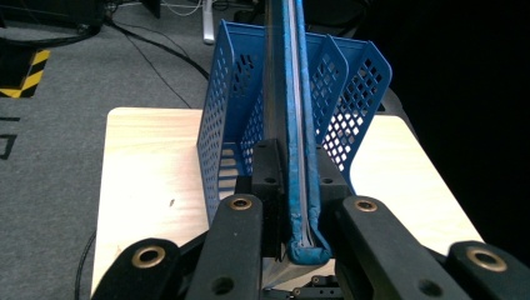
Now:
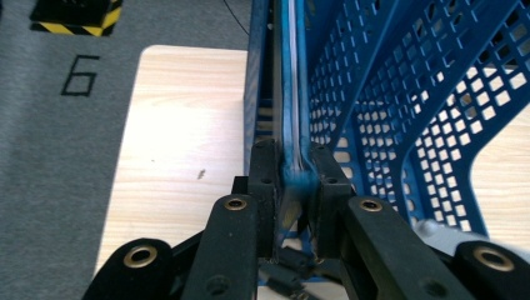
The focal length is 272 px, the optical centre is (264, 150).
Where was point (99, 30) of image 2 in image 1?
[18, 92]
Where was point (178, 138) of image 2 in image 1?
[148, 177]
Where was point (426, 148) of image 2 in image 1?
hidden
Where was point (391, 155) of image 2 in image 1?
hidden
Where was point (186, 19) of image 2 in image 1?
[115, 81]
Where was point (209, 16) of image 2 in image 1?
[138, 79]
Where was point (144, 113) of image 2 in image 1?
[117, 160]
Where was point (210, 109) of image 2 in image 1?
[172, 153]
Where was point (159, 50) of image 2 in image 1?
[123, 111]
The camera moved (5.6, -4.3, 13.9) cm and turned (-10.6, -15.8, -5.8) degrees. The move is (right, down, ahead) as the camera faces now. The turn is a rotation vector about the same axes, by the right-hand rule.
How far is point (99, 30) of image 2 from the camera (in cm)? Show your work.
Same point in image 1: (18, 92)
Lens distortion: small
Without the rotation = (18, 92) rotated by (10.6, 15.8, 5.8) degrees = (128, 33)
Disparity in x = 128 - 99 = 29 px
Pixels from centre = 128 - 264 = -136 px
Depth = (focal length * move right - pixels from centre * move ahead) / disparity = (272 * 5.6 - (-136) * 13.9) / 29 = (1523.2 - (-1890.4)) / 29 = 3413.6 / 29 = 117.7 cm
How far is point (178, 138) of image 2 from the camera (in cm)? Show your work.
Same point in image 1: (148, 177)
Lens distortion: small
Without the rotation = (148, 177) rotated by (10.6, 15.8, 5.8) degrees = (230, 119)
Disparity in x = 230 - 178 = 52 px
Pixels from centre = 230 - 264 = -34 px
Depth = (focal length * move right - pixels from centre * move ahead) / disparity = (272 * 5.6 - (-34) * 13.9) / 52 = (1523.2 - (-472.6)) / 52 = 1995.8 / 52 = 38.4 cm
